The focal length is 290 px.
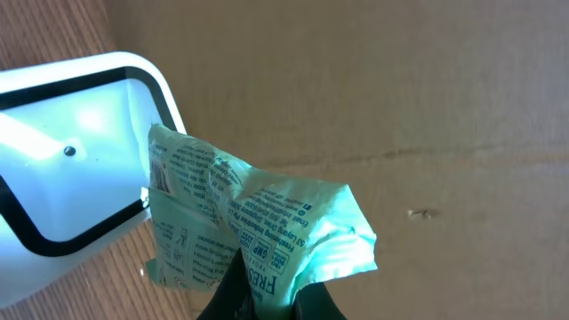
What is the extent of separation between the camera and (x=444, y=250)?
0.711ft

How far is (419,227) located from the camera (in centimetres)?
21.9

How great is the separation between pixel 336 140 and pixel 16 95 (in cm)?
18.5

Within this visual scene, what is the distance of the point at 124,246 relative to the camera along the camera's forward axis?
0.751ft

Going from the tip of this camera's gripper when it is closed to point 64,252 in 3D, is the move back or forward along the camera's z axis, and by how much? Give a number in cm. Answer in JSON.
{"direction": "forward", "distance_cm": 3.1}

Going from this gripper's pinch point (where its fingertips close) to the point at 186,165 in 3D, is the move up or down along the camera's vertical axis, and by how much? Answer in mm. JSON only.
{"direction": "up", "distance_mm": 32}

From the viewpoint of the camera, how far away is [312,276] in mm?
71

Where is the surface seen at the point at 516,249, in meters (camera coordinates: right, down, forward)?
(0.165, 0.064, 0.201)

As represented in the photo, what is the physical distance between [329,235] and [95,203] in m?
0.120

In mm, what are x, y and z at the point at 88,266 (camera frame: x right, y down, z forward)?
(-136, 76, 201)

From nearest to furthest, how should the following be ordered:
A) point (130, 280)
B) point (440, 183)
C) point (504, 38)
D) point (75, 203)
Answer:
point (75, 203), point (504, 38), point (440, 183), point (130, 280)

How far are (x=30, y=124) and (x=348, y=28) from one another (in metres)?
0.192

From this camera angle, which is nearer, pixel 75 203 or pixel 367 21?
pixel 75 203

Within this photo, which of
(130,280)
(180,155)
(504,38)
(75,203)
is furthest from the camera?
(130,280)

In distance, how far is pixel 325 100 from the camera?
22.0cm

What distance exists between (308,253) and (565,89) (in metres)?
0.205

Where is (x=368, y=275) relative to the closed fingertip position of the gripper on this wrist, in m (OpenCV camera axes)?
(0.073, 0.062, 0.146)

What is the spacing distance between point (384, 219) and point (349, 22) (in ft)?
0.489

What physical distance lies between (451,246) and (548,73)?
0.425 ft

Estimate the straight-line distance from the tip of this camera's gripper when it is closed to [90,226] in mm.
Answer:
99

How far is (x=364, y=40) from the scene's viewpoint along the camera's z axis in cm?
20.3

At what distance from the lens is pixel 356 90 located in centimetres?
21.2

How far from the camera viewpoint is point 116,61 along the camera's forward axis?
0.465 feet

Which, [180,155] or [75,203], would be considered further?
[75,203]

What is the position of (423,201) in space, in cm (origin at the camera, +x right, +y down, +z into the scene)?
(10.6, 3.2, 21.4)

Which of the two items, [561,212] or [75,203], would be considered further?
[561,212]

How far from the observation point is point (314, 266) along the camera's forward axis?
0.072 metres
